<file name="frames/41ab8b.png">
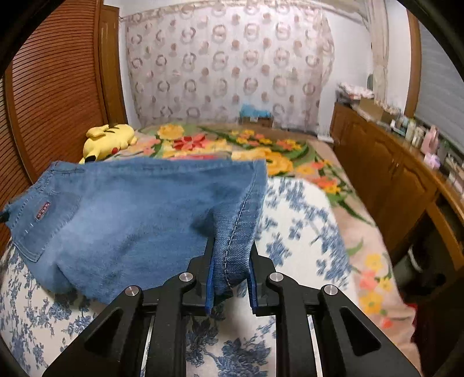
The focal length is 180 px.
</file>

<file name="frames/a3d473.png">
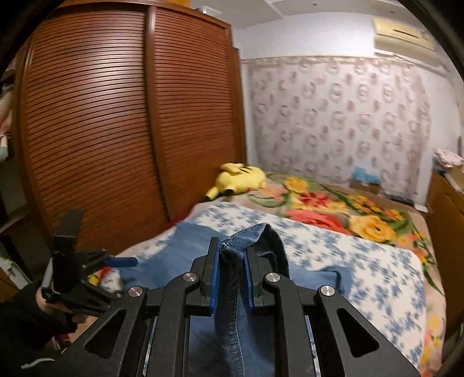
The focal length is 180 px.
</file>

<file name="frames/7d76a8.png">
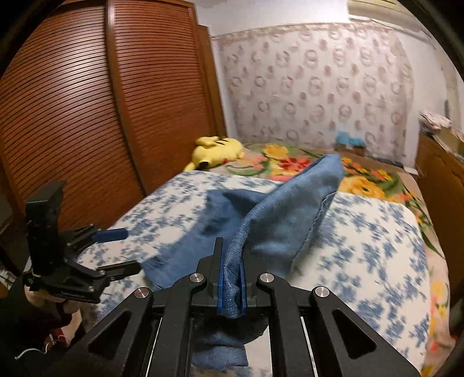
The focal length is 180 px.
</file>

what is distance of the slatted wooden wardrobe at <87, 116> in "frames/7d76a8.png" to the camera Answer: approximately 0.556 m
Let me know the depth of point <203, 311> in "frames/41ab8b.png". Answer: approximately 0.065 m
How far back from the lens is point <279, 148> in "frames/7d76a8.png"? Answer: approximately 1.360 m
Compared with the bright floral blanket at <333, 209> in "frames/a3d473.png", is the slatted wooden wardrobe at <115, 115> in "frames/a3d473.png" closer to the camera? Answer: yes
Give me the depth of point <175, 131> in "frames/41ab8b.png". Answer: approximately 1.163 m
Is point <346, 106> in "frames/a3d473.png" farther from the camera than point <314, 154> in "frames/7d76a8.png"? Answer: yes
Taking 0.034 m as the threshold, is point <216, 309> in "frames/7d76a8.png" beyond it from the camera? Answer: yes
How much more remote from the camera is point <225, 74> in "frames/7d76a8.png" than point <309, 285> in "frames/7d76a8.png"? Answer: approximately 1.642 m
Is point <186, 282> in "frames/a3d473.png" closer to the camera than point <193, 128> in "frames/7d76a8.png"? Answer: yes
